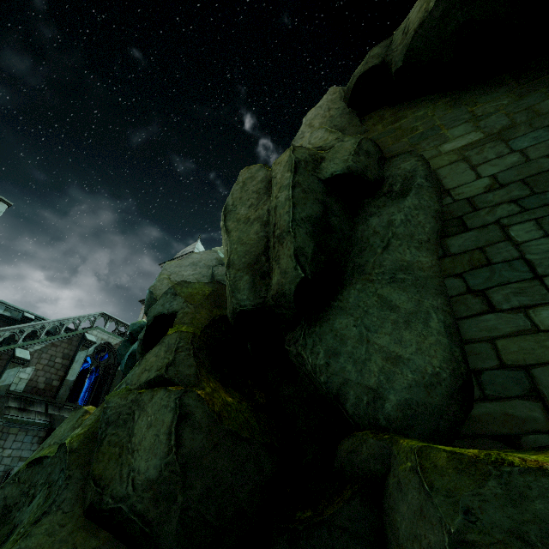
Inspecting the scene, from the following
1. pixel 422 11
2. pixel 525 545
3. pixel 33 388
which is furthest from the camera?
pixel 33 388

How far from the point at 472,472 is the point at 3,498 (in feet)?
27.2

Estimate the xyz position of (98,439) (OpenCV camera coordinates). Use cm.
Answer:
(-346, 325, 539)

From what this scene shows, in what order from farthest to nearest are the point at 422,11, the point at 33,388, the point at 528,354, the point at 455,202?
the point at 33,388, the point at 422,11, the point at 455,202, the point at 528,354

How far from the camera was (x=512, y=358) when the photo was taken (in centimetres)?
409

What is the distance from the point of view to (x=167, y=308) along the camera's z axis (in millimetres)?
8305

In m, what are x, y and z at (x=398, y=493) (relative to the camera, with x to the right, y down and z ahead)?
(1.39, 2.46, 3.08)

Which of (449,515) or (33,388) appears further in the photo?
(33,388)

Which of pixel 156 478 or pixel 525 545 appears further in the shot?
pixel 156 478

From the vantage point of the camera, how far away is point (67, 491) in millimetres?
4734

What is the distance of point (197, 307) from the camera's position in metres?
8.05

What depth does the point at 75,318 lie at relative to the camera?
63.8 feet

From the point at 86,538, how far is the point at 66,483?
1001mm

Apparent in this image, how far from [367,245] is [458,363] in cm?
281

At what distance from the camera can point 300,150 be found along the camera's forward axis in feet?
24.1

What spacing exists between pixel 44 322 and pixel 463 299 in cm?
2236

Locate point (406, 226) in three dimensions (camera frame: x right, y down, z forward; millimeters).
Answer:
(2865, -1055, 5973)

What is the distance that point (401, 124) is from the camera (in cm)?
838

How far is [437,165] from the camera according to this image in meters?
6.82

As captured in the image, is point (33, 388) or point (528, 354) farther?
point (33, 388)

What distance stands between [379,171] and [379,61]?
4.48 m

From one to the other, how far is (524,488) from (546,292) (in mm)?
3371

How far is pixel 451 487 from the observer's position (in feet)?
8.09
